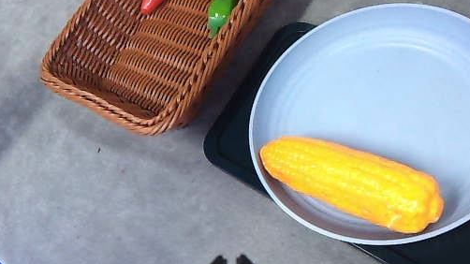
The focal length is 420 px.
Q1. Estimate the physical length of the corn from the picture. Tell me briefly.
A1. It's about 5.3 inches long.

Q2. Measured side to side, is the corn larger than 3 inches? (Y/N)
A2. N.

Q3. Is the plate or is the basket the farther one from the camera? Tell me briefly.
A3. My answer is the basket.

